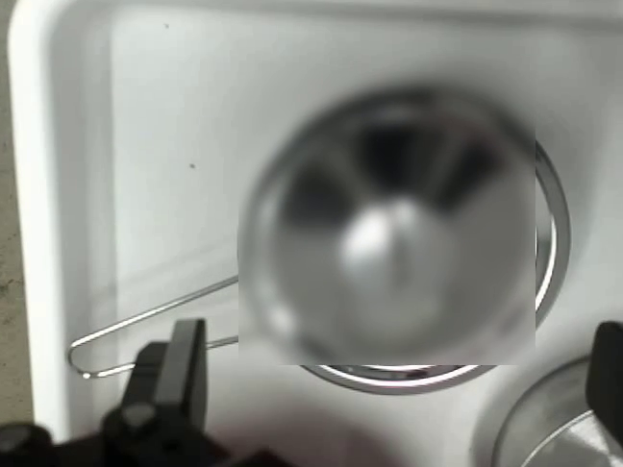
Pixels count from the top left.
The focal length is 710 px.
what depth is the metal lid at column 392, row 273 at
I need it in inches.
=> 8.8 in
distance from camera to the white tray at column 37, row 205, in inches?
=> 8.6 in
Estimate the camera's range to the point at column 383, row 241. I need it in inches.
=> 8.7 in
Now find how far the metal lid at column 392, row 273 is from the white tray at column 37, row 205. I need it in inches.
=> 4.5 in
which one is more distant the point at column 399, row 287 or the point at column 374, row 404
=> the point at column 374, row 404
